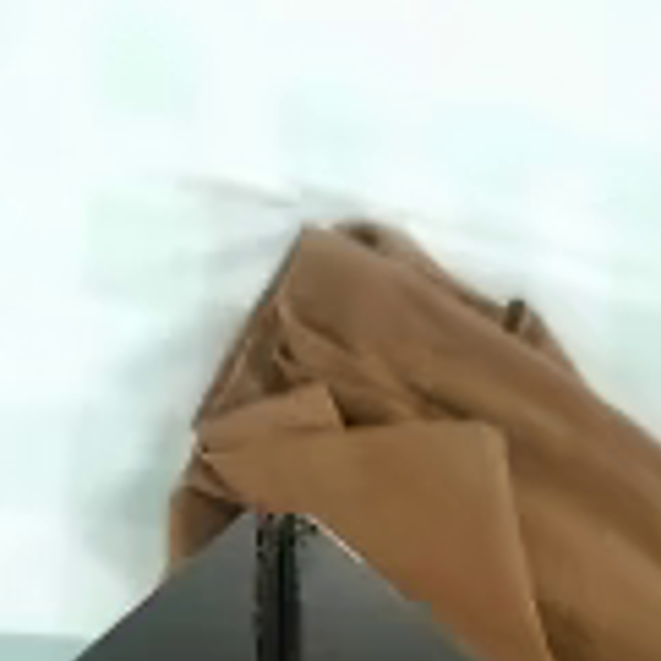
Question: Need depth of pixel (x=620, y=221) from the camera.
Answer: The camera is 57.5 cm from pixel (x=620, y=221).

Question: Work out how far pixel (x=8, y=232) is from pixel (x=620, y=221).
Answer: Just about 26.7 cm.

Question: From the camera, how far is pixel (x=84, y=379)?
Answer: Maybe 45.1 cm.

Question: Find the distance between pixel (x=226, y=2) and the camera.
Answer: Looks like 51.9 cm.

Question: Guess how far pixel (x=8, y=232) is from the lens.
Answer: Looks like 45.4 cm.

